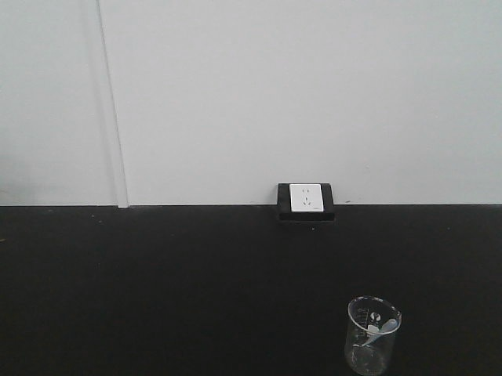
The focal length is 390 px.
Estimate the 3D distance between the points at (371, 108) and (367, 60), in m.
0.120
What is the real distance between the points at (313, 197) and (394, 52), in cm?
41.1
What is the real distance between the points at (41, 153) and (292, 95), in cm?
68.7
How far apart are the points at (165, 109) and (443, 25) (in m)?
0.704
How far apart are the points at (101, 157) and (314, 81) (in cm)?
60.1
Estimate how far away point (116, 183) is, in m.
1.069
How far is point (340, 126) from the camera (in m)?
1.011
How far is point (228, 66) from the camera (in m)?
0.943
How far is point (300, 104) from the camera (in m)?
0.987
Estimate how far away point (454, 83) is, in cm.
96.9
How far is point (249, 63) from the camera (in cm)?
93.8
